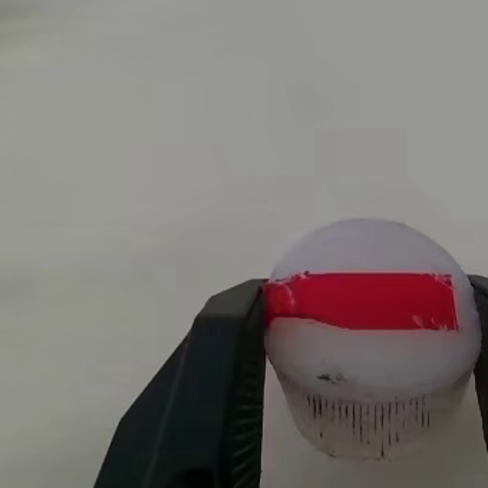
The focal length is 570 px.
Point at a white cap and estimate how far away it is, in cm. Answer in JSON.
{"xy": [372, 381], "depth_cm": 7.9}
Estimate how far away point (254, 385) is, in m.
0.08
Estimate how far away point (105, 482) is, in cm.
6.0
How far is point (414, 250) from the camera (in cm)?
8.8
